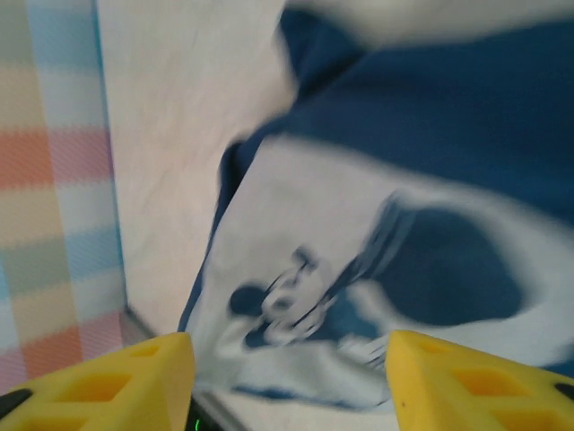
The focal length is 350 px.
Check which of point column 152, row 44 and point column 126, row 189 is farther from the camera.
point column 126, row 189
What distance is point column 321, row 24 from the camera at? Report lengths in centimeters.
22.3
Looking at this photo, what's the depth of point column 435, row 243? Report lengths in centimeters.
16.0
Is distance camera to point column 318, row 117 smaller than 7.5 cm?
no
For this image, determine the depth of point column 241, row 74. Report lengths in centimeters.
30.1
I'd like the distance from the camera to point column 214, row 308. Report lengths in centimeters.
22.1
